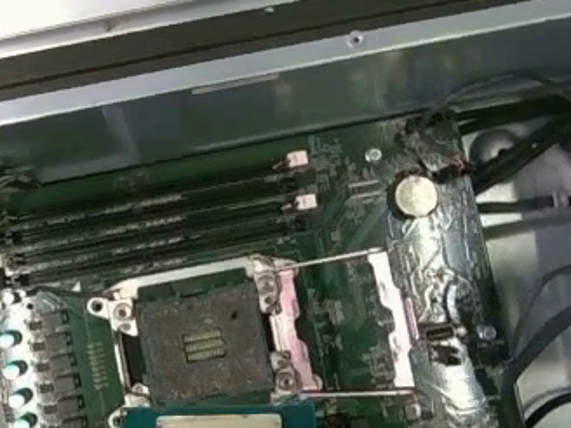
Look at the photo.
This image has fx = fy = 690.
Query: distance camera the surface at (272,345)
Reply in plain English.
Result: It's about 0.329 metres away.
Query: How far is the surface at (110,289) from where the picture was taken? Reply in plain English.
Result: Around 0.323 metres.
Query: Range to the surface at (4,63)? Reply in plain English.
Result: It's about 0.182 metres away.
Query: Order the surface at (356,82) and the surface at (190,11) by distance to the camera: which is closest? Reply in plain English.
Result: The surface at (356,82) is closest.
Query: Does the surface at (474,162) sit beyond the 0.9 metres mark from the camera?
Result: No.
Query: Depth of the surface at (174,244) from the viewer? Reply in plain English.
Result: It's roughly 0.330 metres from the lens.
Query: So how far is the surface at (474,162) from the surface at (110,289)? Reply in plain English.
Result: The distance is about 0.195 metres.
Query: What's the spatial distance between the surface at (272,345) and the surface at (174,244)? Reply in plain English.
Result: Estimated: 0.067 metres.
